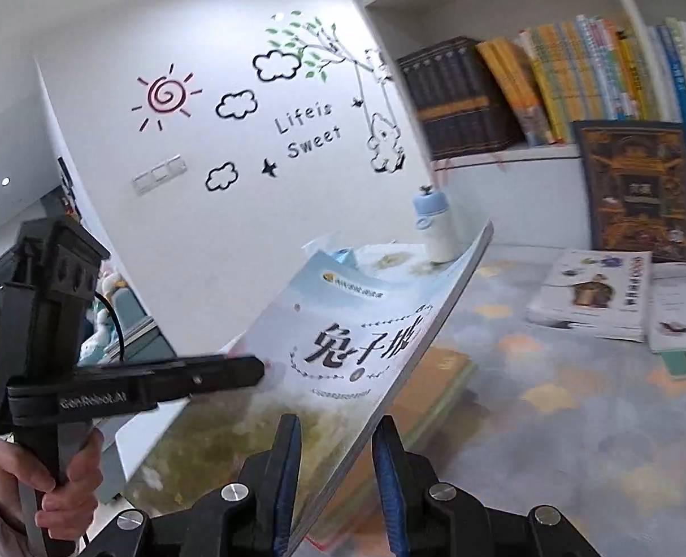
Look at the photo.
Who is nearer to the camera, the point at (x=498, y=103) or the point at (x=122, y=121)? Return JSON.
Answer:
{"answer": "point at (x=498, y=103)"}
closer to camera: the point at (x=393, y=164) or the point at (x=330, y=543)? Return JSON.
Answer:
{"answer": "point at (x=330, y=543)"}
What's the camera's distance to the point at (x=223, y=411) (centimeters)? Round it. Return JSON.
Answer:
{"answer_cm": 18}
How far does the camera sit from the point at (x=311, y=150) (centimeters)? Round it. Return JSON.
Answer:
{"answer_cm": 190}
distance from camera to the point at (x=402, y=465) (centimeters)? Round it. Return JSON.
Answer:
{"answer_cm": 9}
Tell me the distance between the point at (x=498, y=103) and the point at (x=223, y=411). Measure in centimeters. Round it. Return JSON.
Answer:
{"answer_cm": 67}
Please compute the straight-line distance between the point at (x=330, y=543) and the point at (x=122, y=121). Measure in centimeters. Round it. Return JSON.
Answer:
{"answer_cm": 170}
